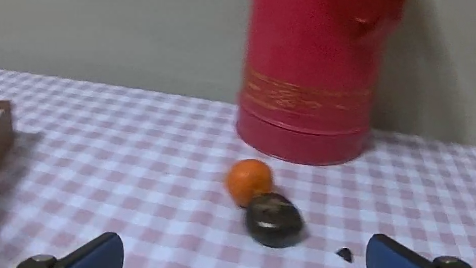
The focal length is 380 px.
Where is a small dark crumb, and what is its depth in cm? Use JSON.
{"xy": [345, 253], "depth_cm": 26.6}
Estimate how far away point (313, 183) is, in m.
0.347
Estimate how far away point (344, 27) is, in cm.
31.5
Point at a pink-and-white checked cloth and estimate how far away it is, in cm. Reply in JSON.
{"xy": [154, 168], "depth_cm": 34.2}
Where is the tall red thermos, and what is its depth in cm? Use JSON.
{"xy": [320, 6], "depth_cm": 30.9}
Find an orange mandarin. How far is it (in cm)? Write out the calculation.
Location: (249, 181)
Endpoints: (228, 192), (269, 167)
Apparent size = √((269 − 228)² + (192 − 167)²) = 48 px
Real size ≈ 3.8 cm
Depth = focal length × real size / apparent size = 380 × 3.8 / 48 = 30.1 cm
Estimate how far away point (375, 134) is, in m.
0.460
